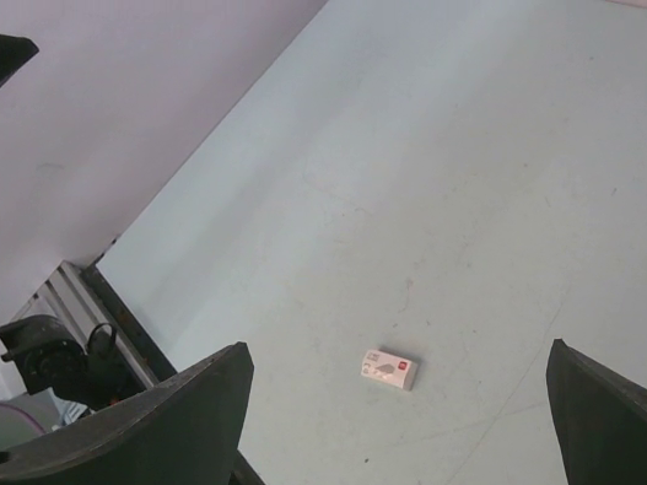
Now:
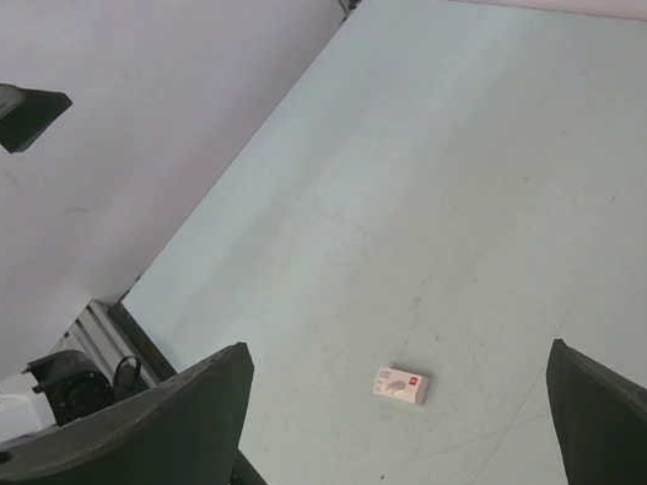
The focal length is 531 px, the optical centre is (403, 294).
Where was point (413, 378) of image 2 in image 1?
[402, 363]
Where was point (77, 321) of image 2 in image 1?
[48, 282]
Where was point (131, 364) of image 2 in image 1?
[106, 331]
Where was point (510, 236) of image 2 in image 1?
[506, 223]
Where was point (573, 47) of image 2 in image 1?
[581, 31]
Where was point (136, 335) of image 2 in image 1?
[111, 301]
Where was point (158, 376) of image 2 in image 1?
[135, 346]
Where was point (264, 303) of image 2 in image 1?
[248, 276]
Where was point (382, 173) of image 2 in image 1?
[377, 149]
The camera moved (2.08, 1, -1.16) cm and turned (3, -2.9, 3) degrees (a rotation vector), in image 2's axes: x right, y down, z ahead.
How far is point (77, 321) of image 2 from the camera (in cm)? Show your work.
In image 1: (48, 282)
Lens distortion: small
With the camera's turn undone = (48, 282) rotated by (-3, 2.9, -3) degrees = (86, 327)
Shift in x = 86 - 77 = 9 px, too small to triangulate
Depth by eye ≈ 92.1 cm
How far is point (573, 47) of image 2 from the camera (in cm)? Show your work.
In image 1: (581, 31)
Lens distortion: small
With the camera's turn undone = (581, 31) rotated by (-3, 2.9, -3) degrees = (593, 51)
Shift in x = 593 - 573 = 20 px
Pixels from centre = 593 - 403 = 190 px
Depth = (focal length × move right - pixels from centre × move ahead) / shift = (531 × 2.08 - 190 × (-1.16)) / 20 = (1104.48 - (-220.4)) / 20 = 1324.88 / 20 = 66.2 cm
